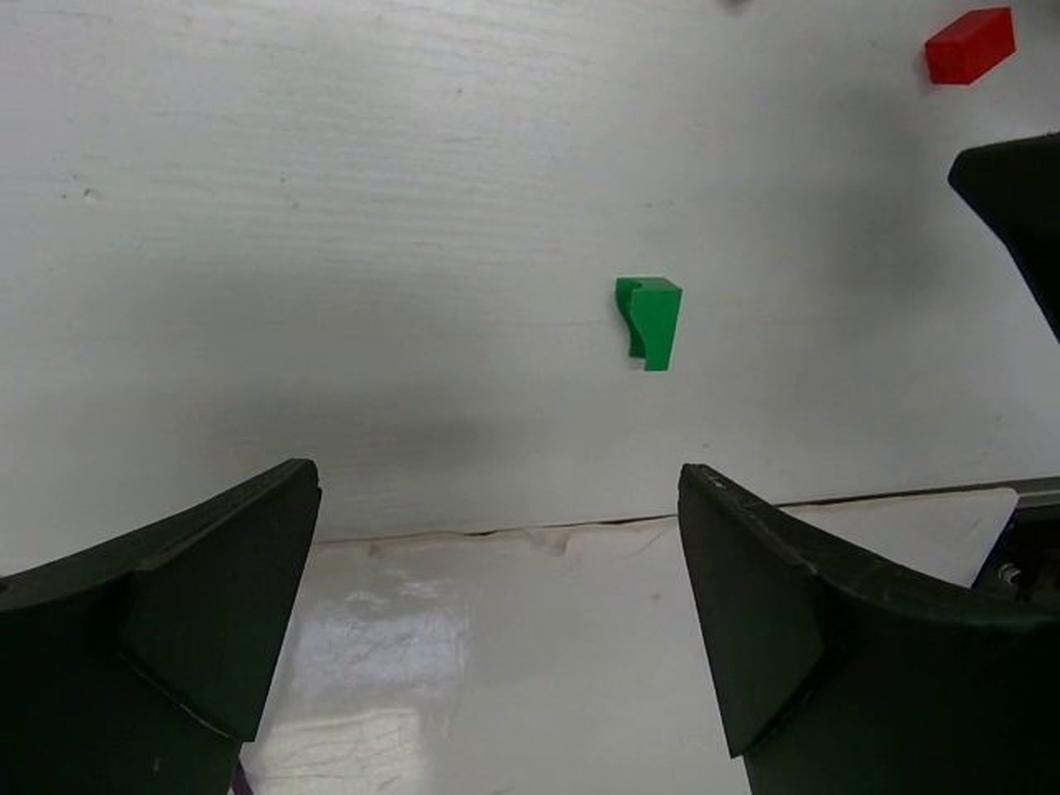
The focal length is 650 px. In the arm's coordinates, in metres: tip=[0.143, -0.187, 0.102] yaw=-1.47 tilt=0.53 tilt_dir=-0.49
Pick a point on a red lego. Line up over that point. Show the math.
Red lego: pixel (978, 42)
Spot straight below the gripper: (423, 340)
Offset right in the picture ≈ 0.192 m
Offset up in the picture ≈ 0.094 m
Picture right, in the arm's axes = (cos(yaw), sin(yaw)) = (cos(-1.47), sin(-1.47)) = (0.101, -0.995)
Picture up, in the arm's axes = (-sin(yaw), cos(yaw)) = (0.995, 0.101)
Move = offset right * picture right + offset up * picture up = 0.192 * (0.101, -0.995) + 0.094 * (0.995, 0.101) = (0.113, -0.182) m
Target = tip + move = (0.143, -0.187) + (0.113, -0.182) = (0.256, -0.369) m
Distance to move = sqrt(0.113^2 + (-0.182)^2) = 0.214 m
Lined up already (within 0.02 m)? 0.214 >= 0.02, so no
